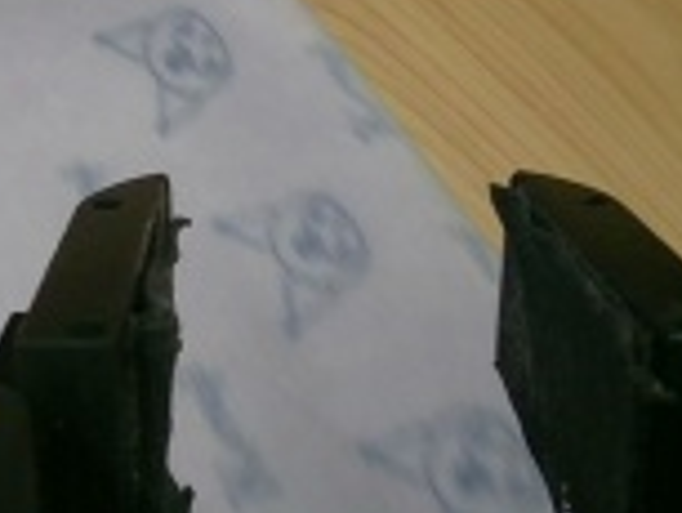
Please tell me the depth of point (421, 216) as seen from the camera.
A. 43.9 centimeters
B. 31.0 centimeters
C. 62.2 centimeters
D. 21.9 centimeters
D.

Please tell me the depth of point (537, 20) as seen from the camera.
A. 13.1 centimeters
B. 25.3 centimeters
B.

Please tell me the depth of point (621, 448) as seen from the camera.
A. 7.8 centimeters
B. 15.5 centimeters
A.

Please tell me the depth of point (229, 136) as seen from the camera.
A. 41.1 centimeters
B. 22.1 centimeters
B.

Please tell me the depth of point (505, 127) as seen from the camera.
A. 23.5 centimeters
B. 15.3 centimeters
A.

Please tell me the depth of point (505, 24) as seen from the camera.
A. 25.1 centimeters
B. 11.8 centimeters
A.

